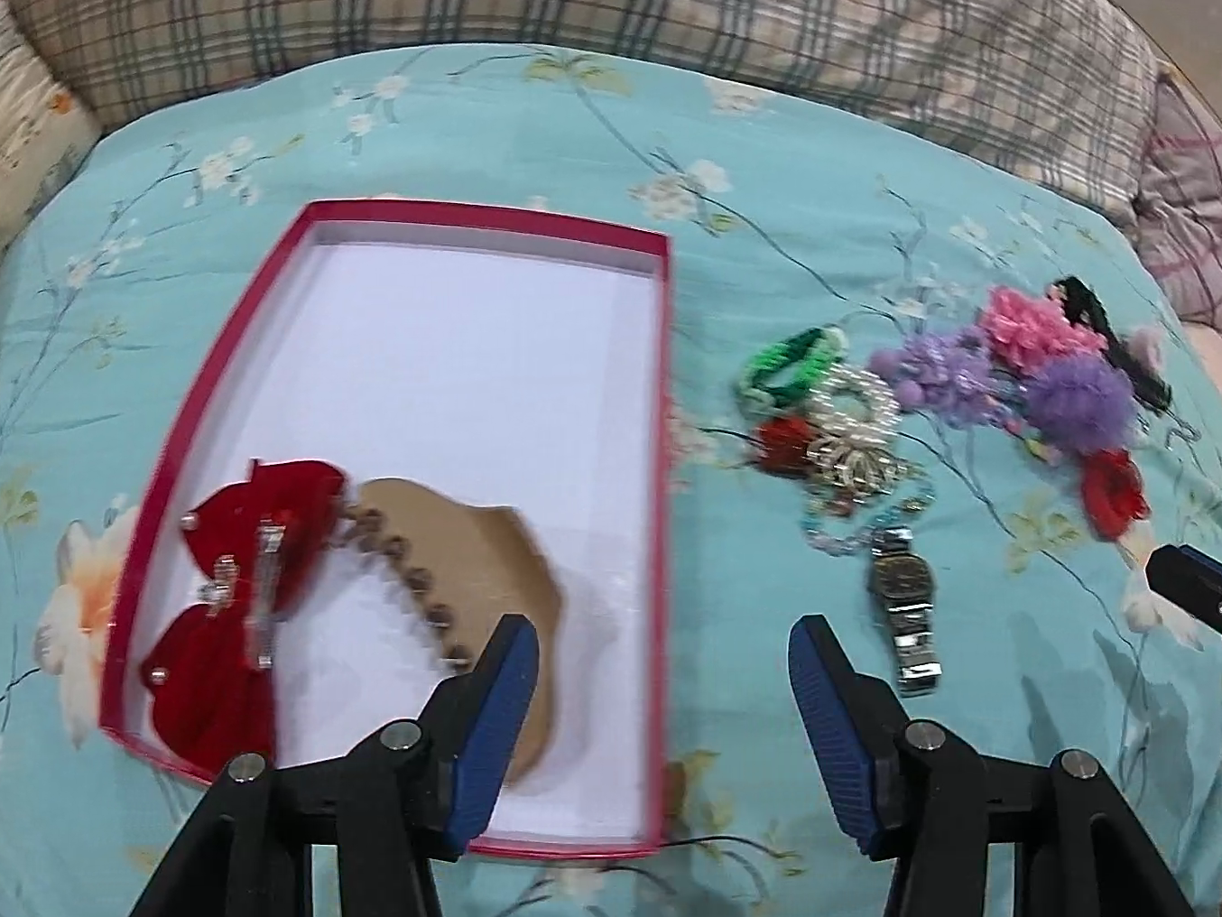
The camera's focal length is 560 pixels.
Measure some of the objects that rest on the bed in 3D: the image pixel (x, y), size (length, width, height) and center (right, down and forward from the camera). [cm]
silver wristwatch: [902, 583]; [7.5, 2.7, 1.9]; [12.6, 6.5, 21.3] cm
pearl bracelet: [876, 429]; [5.7, 4.7, 1.7]; [12.5, -2.8, 26.8] cm

